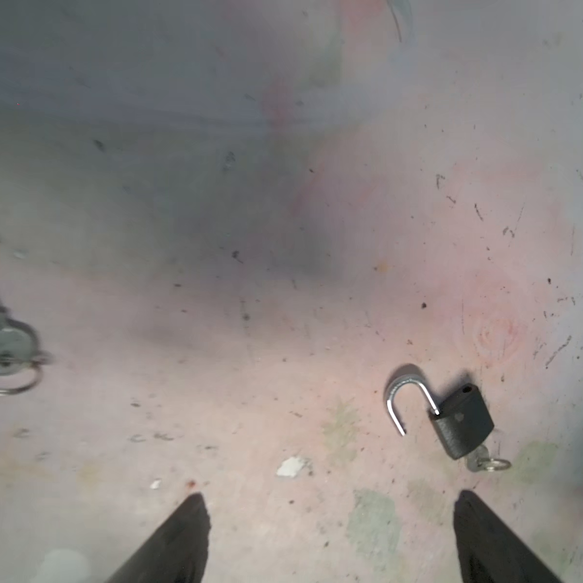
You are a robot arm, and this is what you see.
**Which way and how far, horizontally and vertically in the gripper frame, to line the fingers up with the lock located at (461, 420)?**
It's 0.08 metres right and 0.04 metres down.

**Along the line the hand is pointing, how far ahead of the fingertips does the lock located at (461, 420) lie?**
About 0.08 metres.

